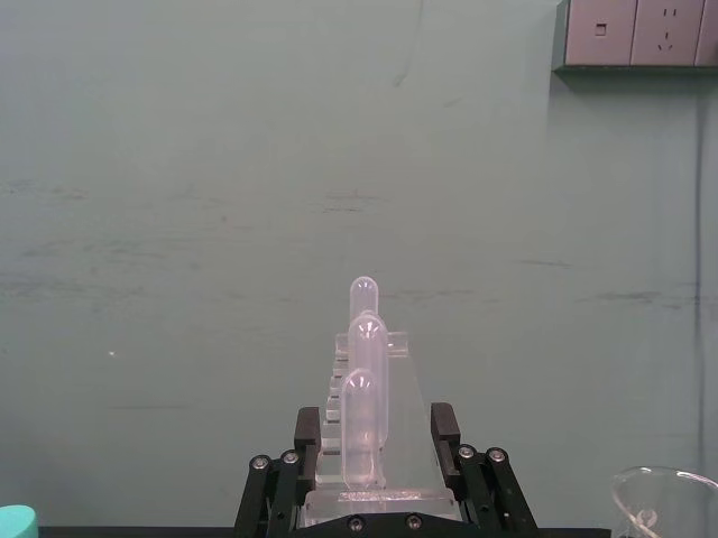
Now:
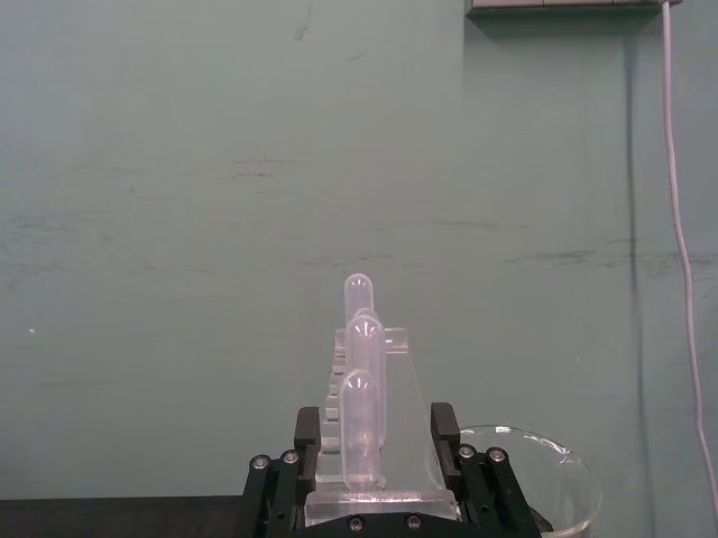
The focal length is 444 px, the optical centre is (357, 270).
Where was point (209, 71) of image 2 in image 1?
[310, 111]
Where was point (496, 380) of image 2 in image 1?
[563, 415]
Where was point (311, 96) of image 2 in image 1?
[405, 139]
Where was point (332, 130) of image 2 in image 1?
[423, 171]
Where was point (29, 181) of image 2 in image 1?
[126, 207]
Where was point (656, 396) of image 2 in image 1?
[715, 435]
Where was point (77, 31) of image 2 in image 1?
[189, 70]
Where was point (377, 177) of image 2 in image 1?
[462, 217]
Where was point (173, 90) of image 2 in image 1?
[274, 127]
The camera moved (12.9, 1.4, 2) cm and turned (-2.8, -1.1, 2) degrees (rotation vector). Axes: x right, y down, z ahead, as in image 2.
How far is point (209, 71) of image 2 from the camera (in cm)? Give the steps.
In image 1: (310, 111)
Lens distortion: small
With the camera's turn undone = (310, 111) rotated by (2.8, 1.1, -2) degrees = (312, 88)
Shift in x = 312 − 209 = 103 px
Pixels from centre = 312 − 357 = -45 px
Depth = (focal length × move right − pixels from centre × move ahead) / shift = (444 × 12.9 − (-45) × 2) / 103 = (5727.6 − (-90)) / 103 = 5817.6 / 103 = 56.5 cm
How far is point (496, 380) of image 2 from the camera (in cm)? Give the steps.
In image 1: (563, 415)
Lens distortion: small
With the camera's turn undone = (563, 415) rotated by (2.8, 1.1, -2) degrees = (575, 385)
Shift in x = 575 − 496 = 79 px
Pixels from centre = 575 − 357 = 218 px
Depth = (focal length × move right − pixels from centre × move ahead) / shift = (444 × 12.9 − 218 × 2) / 79 = (5727.6 − 436) / 79 = 5291.6 / 79 = 67.0 cm
